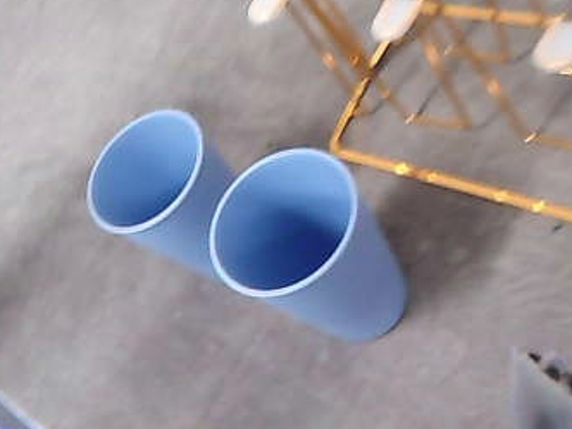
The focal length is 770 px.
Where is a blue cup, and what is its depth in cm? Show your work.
Position in the image: (298, 243)
Opposite edges: (224, 196), (403, 277)
Apparent size = sqrt((403 - 224)^2 + (277 - 196)^2) = 196 px
Physical size ≈ 11.0 cm
Distance from the camera = focal length * physical size / apparent size = 770 * 11.0 / 196 = 43.2 cm
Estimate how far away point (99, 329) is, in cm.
55.6
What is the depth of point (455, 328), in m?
0.431
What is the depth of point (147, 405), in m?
0.506
